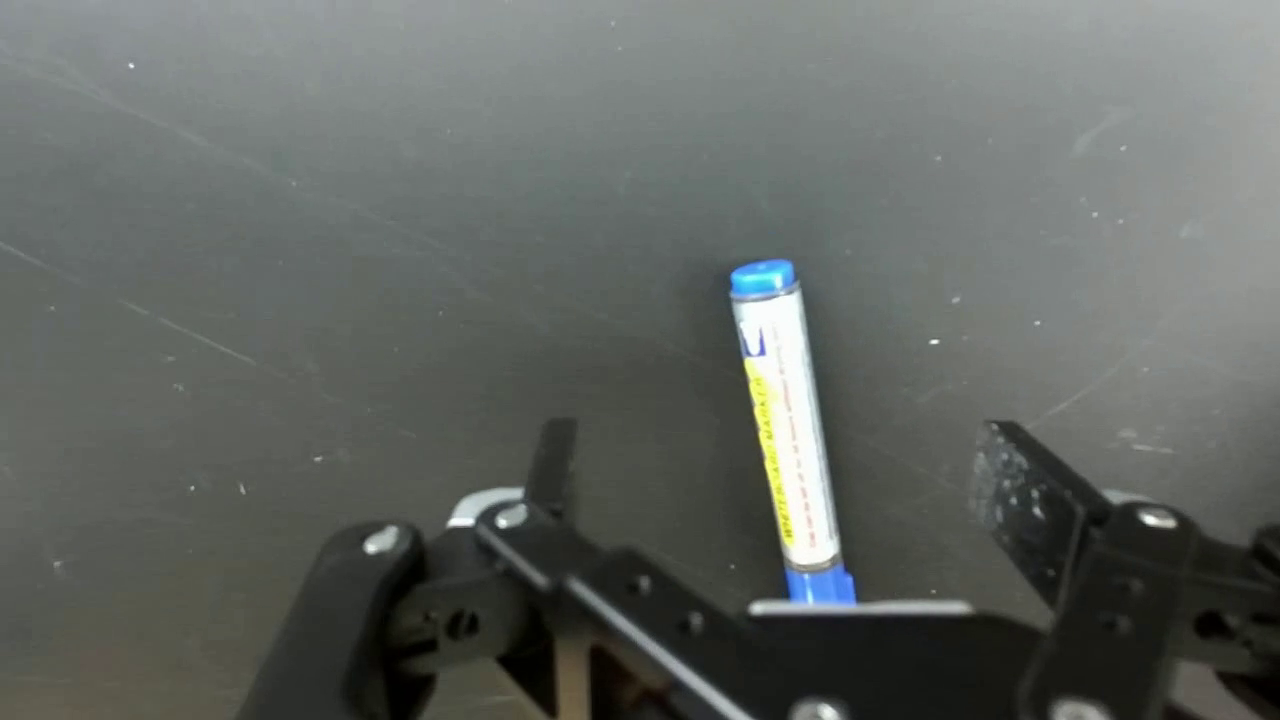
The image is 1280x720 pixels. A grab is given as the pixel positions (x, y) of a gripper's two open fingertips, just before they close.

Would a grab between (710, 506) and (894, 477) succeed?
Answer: Yes

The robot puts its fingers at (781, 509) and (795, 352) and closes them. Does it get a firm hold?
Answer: No

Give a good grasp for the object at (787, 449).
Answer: [[724, 446], [858, 421]]

